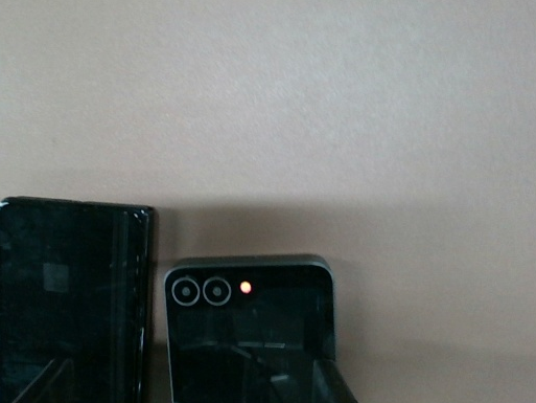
Drawing a vertical line through the small black phone near x=248, y=353, how many of the long black slab near x=70, y=315 and the small black phone near x=248, y=353 lie strictly to its right in the picture: none or one?
=> None
A cursor meant for the small black phone near x=248, y=353 was placed on the long black slab near x=70, y=315 by mistake. Which direction, as seen in this photo, corrects it: left or right?
=> Right
